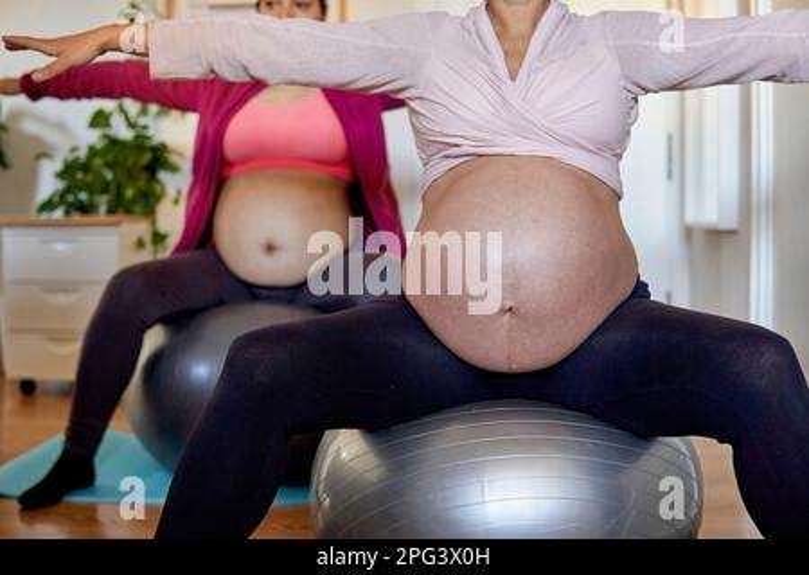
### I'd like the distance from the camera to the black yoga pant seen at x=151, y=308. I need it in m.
The black yoga pant seen at x=151, y=308 sits 3.14 meters from the camera.

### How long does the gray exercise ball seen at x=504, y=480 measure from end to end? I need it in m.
In real life, the gray exercise ball seen at x=504, y=480 is about 0.57 meters long.

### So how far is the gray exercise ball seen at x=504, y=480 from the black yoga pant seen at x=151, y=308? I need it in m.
As the crow flies, the gray exercise ball seen at x=504, y=480 to the black yoga pant seen at x=151, y=308 is 1.33 meters.

